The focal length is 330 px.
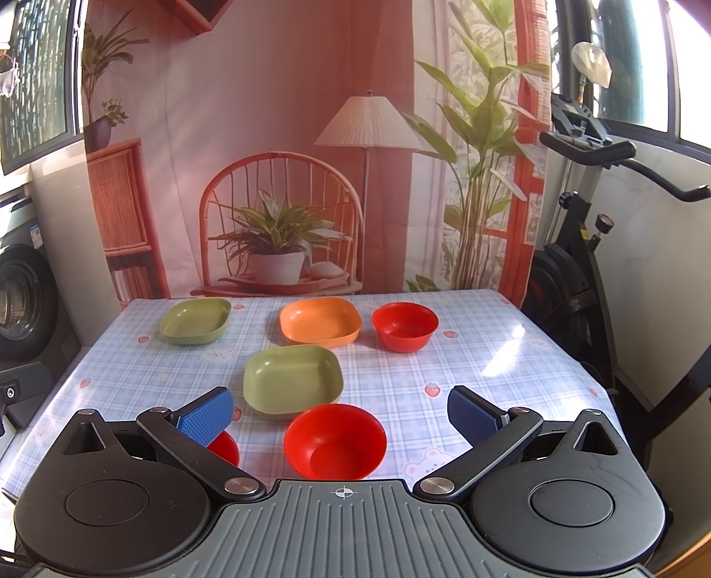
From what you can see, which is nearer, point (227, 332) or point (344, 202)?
point (227, 332)

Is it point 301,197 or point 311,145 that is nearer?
point 311,145

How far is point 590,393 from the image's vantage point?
1.514 feet

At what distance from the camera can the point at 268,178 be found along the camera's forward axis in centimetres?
72.7

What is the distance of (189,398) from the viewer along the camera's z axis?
48.2 cm

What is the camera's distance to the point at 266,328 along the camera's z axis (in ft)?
2.152

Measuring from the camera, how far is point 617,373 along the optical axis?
2.055 ft

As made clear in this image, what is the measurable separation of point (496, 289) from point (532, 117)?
1.674 ft

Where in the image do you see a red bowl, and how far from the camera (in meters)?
[334, 440], 0.411 meters

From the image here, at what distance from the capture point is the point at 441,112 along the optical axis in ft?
2.156

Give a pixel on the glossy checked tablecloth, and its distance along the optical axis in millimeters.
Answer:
[466, 369], 533 millimeters

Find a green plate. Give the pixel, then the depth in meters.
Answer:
(293, 378), 0.525 meters

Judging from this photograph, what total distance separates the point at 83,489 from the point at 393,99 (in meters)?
0.803

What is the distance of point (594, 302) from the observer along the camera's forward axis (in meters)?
0.707

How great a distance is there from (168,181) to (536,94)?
973 mm

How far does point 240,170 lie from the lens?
71.0cm

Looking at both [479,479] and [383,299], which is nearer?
[479,479]

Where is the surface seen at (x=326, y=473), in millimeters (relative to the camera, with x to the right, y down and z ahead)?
(-18, 198, 371)

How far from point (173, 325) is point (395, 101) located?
695mm

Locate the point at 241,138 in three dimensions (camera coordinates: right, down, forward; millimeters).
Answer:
(-229, -398, 671)
